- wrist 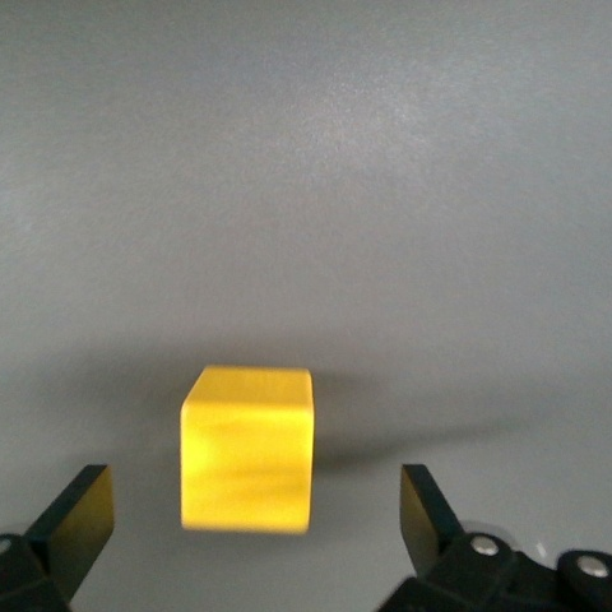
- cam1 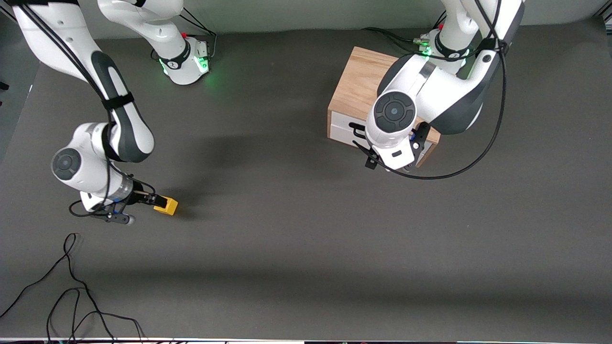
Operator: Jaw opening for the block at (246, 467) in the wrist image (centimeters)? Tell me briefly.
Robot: Probably around 4.7 cm.
